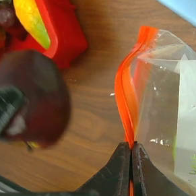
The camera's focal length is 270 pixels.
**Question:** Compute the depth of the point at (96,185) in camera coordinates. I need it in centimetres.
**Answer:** 8.5 cm

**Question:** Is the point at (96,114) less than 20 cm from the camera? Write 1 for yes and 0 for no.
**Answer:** 0

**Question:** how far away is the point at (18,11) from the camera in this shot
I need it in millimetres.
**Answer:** 392 mm

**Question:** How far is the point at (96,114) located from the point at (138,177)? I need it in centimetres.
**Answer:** 31.3 cm

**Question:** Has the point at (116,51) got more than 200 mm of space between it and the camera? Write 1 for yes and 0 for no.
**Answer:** 1

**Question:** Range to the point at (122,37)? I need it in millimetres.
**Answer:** 359 mm

